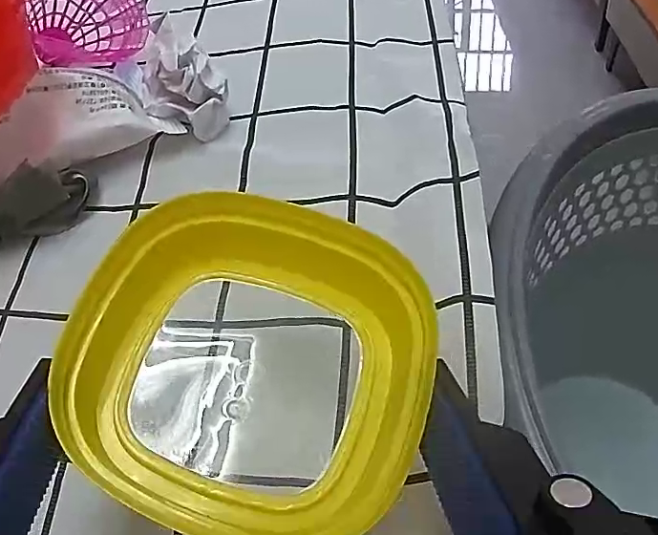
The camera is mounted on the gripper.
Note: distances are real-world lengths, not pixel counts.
Measured point to point, the spot at (635, 188) and the spot at (343, 24) are 17.7 cm apart.
From where the picture was taken, the spot at (287, 317) is about 17.2 cm away.
Of the spot at (647, 336) and the spot at (635, 188), the camera is closer to the spot at (635, 188).
Between the spot at (370, 258) and the spot at (28, 123), the one that lies farther from the camera is the spot at (28, 123).
In this image, the depth of the spot at (343, 24) is roughly 25.7 cm.
